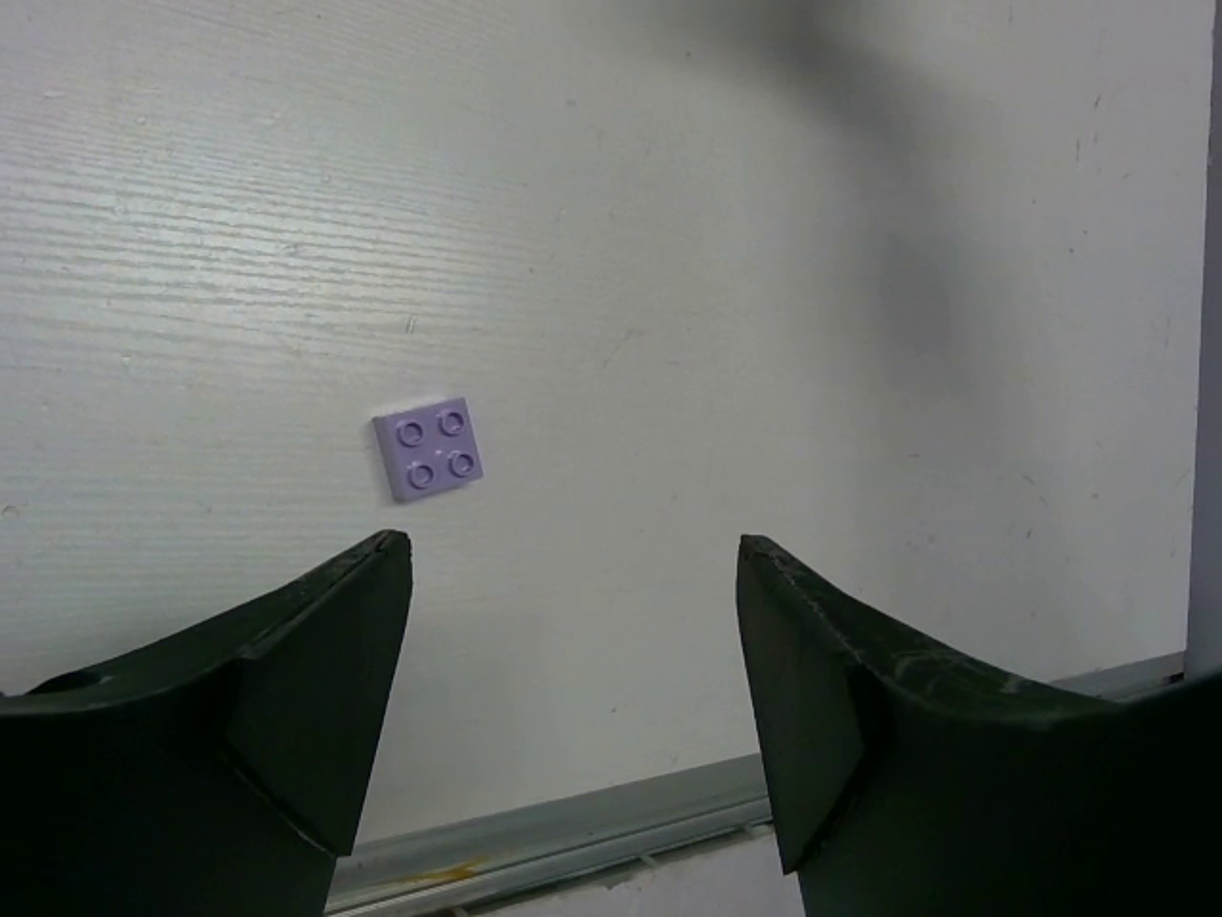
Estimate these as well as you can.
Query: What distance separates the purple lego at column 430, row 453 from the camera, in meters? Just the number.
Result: 0.277
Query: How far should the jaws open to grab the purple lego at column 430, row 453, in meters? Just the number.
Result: 0.034
